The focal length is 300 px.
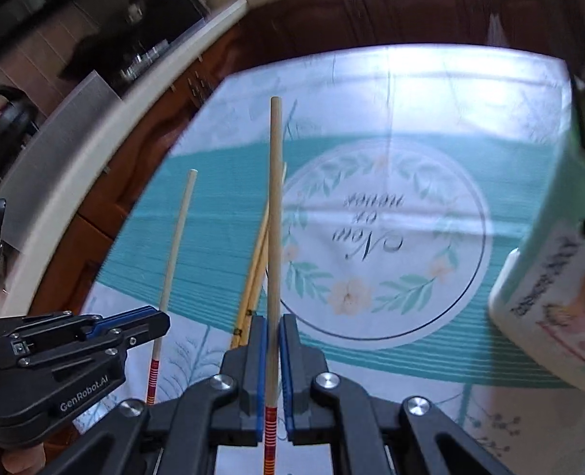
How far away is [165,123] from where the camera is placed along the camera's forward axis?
53.3cm

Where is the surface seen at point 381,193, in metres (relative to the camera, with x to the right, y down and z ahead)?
(0.076, -0.037, 0.241)

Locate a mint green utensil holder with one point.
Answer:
[569, 281]

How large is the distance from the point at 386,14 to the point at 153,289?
889mm

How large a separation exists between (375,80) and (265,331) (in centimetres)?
36.2

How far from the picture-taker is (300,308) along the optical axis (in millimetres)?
212

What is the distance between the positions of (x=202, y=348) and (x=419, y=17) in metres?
0.932

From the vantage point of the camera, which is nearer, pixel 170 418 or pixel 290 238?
pixel 170 418

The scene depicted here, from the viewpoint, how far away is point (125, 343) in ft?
0.373

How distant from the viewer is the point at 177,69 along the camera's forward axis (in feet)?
1.716

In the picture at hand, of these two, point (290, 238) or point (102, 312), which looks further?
point (102, 312)

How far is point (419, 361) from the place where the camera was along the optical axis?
0.162m

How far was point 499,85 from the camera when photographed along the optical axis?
259 mm

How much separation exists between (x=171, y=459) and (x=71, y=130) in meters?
0.550

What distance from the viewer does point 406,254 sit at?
20.4 cm

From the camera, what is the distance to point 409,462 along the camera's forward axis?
0.051 m

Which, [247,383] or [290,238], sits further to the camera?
[290,238]

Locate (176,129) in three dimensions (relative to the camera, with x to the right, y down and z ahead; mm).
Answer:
(-243, -233, 564)
